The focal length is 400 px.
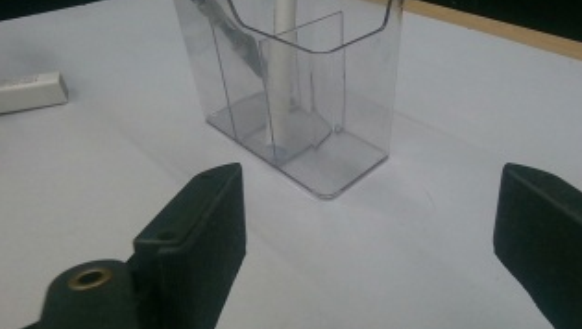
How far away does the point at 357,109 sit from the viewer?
7.93 inches

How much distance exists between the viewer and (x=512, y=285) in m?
0.170

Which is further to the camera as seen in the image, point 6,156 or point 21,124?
point 21,124

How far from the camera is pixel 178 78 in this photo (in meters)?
0.353

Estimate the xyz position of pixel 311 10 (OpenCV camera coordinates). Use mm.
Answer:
(13, -92, 239)

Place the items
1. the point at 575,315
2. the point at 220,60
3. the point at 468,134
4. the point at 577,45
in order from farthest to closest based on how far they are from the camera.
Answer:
the point at 577,45
the point at 468,134
the point at 220,60
the point at 575,315

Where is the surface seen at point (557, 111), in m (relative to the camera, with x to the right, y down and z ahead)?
(0.194, -0.038, 0.275)

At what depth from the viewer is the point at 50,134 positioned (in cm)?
29.5

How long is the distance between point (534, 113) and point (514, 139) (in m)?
0.042

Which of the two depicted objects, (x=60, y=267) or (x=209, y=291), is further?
(x=60, y=267)

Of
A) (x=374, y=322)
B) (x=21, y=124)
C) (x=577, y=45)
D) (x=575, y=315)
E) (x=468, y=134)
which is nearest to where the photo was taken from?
(x=575, y=315)

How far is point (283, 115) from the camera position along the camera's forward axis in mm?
206

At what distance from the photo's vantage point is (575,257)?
6.9cm

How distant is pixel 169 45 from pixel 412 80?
0.795ft

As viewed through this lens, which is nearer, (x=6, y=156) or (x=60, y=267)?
(x=60, y=267)

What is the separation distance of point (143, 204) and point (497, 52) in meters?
0.325

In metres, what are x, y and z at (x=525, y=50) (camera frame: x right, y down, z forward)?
(0.219, -0.106, 0.356)

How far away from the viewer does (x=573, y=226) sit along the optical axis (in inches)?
2.74

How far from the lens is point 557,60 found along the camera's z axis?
0.337 meters

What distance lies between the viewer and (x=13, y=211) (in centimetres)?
23.4

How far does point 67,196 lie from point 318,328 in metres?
0.166

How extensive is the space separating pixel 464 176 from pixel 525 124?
0.260 feet
